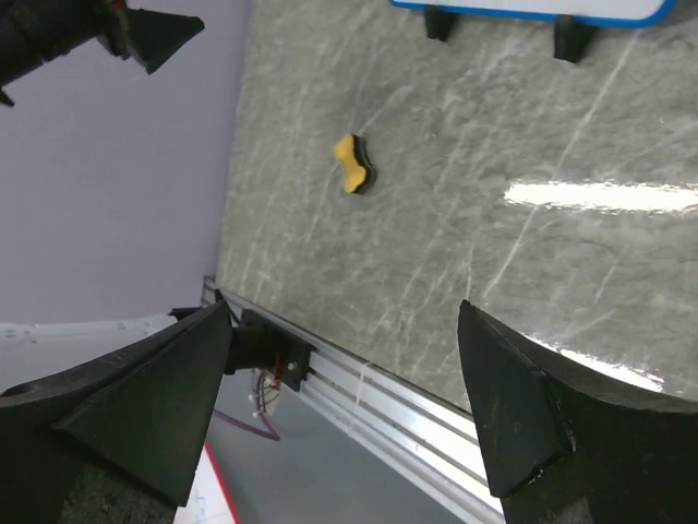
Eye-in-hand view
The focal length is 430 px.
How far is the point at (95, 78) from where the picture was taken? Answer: 707 millimetres
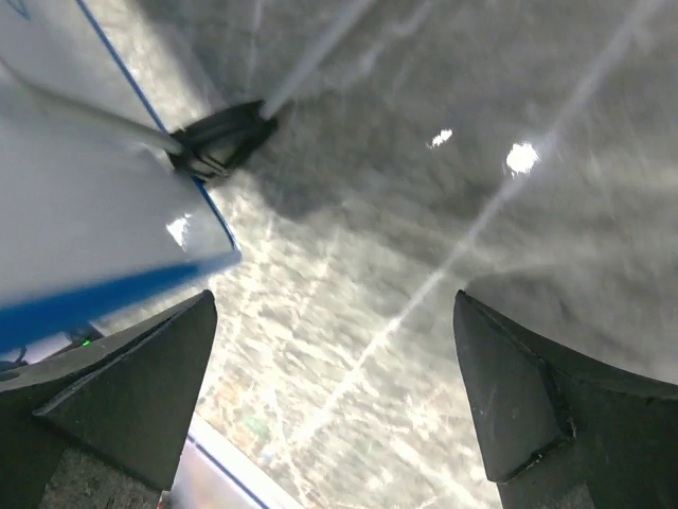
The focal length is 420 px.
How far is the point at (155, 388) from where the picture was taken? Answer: 102 millimetres
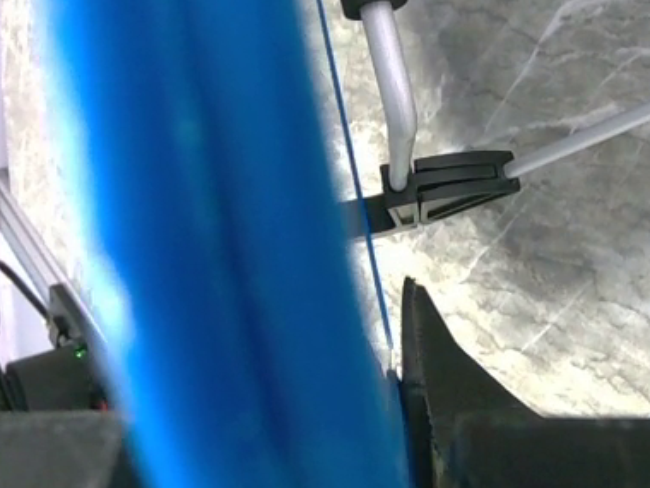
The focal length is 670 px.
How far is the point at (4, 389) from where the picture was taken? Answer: 562 millimetres
